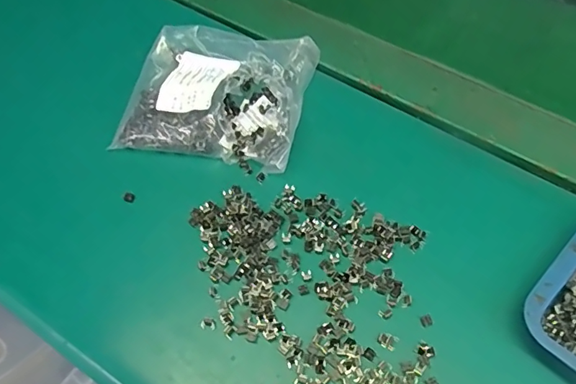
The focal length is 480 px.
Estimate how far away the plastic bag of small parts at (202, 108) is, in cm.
39.0
